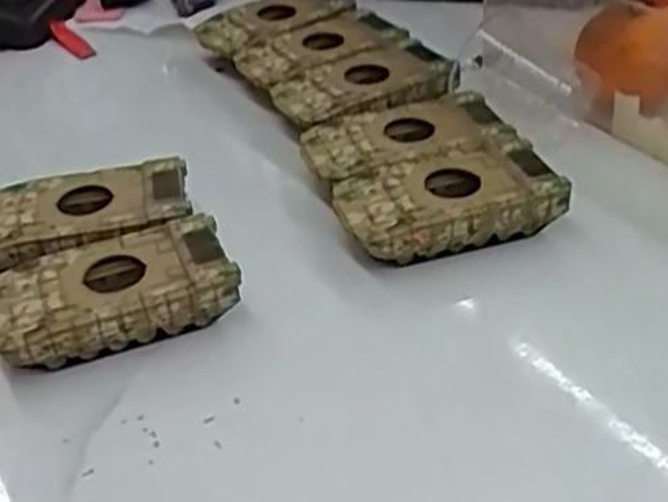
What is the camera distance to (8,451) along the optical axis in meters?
0.311

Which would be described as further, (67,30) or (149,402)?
(67,30)

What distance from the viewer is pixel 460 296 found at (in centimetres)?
37.7

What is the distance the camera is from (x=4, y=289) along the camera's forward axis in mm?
352

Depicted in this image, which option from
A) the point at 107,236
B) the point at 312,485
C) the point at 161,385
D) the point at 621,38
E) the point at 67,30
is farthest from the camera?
the point at 67,30

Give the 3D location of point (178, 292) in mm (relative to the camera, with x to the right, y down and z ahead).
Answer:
(-61, 16, 344)

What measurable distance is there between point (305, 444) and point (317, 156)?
157mm

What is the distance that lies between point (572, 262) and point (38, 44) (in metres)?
0.390

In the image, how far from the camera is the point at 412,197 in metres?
0.384

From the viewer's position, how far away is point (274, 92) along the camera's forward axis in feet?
1.555

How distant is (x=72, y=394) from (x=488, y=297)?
17.1 centimetres

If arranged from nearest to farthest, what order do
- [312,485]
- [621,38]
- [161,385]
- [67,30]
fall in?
[312,485] < [161,385] < [621,38] < [67,30]

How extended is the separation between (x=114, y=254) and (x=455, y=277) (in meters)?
0.145

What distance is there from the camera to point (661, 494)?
291 mm

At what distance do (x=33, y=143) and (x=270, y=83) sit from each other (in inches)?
8.89

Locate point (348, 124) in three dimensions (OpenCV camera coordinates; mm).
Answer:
(7, -63, 441)

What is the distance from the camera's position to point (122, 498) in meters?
0.296

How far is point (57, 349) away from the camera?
33.4 cm

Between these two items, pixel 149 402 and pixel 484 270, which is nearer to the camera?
pixel 149 402

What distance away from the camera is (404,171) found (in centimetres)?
40.4

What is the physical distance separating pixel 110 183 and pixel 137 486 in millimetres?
154

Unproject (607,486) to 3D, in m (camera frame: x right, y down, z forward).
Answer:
(0.090, 0.077, 0.295)

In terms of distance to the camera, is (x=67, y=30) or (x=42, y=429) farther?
(x=67, y=30)
